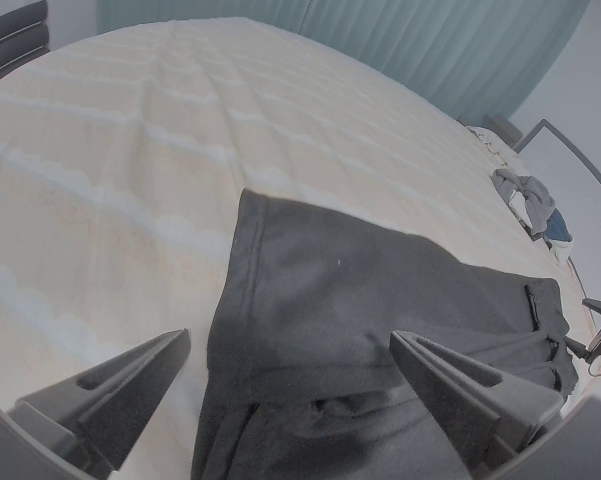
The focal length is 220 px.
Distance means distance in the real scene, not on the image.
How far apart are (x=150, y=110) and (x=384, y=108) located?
466mm

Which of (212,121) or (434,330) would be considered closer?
(434,330)

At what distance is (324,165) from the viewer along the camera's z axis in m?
0.203

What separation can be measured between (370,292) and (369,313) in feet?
0.041

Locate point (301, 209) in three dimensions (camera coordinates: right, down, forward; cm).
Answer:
(0.0, -1.9, 13.5)

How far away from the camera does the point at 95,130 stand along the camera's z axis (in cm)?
12.1

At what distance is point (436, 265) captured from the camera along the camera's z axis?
0.535 ft

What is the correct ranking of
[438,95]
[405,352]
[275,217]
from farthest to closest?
1. [438,95]
2. [275,217]
3. [405,352]

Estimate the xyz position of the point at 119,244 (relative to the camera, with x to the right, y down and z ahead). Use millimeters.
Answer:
(-95, 3, 94)

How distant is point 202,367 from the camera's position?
84 mm

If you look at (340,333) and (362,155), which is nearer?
(340,333)

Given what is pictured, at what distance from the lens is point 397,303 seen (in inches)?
5.05

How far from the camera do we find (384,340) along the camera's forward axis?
0.112 metres

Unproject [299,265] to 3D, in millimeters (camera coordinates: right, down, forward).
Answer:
(-1, 13, 115)

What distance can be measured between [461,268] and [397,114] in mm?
422

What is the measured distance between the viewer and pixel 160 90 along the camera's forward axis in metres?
0.176

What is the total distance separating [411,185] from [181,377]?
11.36 inches

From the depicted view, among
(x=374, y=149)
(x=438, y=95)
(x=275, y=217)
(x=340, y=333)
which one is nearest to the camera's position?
(x=340, y=333)

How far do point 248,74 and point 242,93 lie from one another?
0.291 ft

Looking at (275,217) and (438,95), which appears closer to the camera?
(275,217)

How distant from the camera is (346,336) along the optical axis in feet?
0.345

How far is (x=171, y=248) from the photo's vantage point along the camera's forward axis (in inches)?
4.19

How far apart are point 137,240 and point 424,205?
27.6 centimetres
